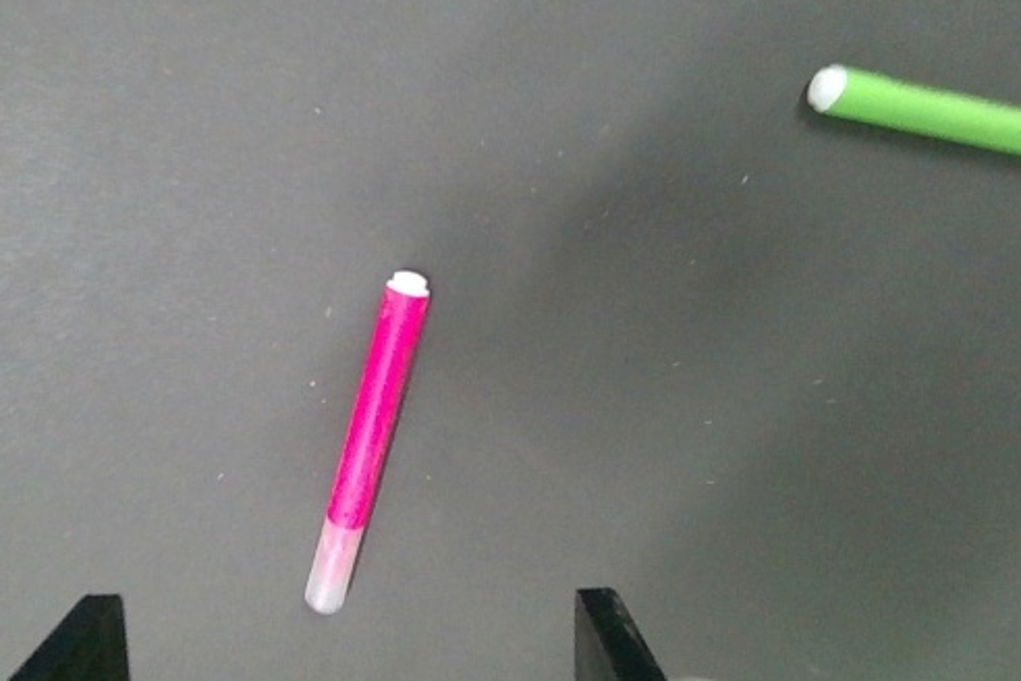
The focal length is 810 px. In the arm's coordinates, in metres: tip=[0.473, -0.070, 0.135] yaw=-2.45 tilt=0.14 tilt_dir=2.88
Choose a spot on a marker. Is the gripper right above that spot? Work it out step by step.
Marker: pixel (372, 426)
Spot straight below the gripper: (346, 442)
Offset right in the image ≈ 0.010 m
Offset up in the image ≈ 0.007 m
Image right, in the arm's axes = (cos(yaw), sin(yaw)) = (cos(-2.45), sin(-2.45)) = (-0.770, -0.638)
Image up, in the arm's axes = (-sin(yaw), cos(yaw)) = (0.638, -0.770)
Move = offset right * image right + offset up * image up = 0.010 * (-0.770, -0.638) + 0.007 * (0.638, -0.770) = (-0.003, -0.012) m
Goal = tip + move = (0.473, -0.070) + (-0.003, -0.012) = (0.470, -0.082) m
Distance to move = sqrt((-0.003)^2 + (-0.012)^2) = 0.012 m
Lined up (within 0.02 m)? 0.012 < 0.02, so yes
